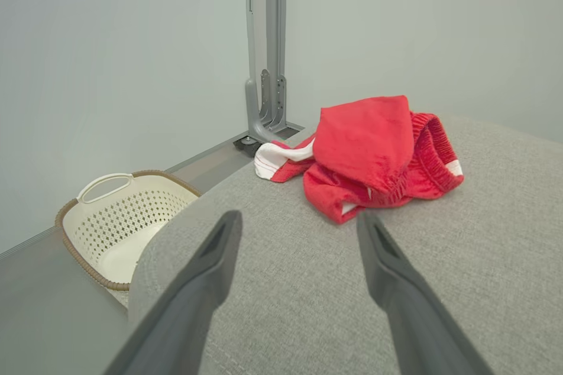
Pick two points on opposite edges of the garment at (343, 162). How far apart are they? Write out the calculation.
Actual size ≈ 18.1 cm
Edge pixels: (273, 180), (446, 136)
Apparent size = √((446 - 273)² + (180 - 136)²) = 179 px
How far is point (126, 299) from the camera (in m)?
0.471
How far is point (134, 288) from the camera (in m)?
0.256
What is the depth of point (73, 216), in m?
0.571
